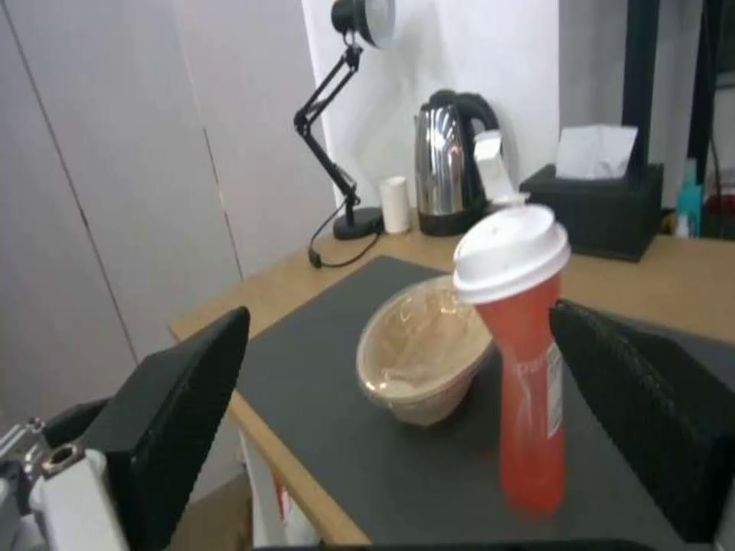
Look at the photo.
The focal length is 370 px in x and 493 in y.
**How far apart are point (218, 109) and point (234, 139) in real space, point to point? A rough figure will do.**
0.1 metres.

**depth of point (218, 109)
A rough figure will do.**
1.3 metres.

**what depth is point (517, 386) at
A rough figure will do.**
0.3 metres.

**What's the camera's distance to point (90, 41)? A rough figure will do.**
1.1 metres.

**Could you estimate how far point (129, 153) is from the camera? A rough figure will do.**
1.2 metres.

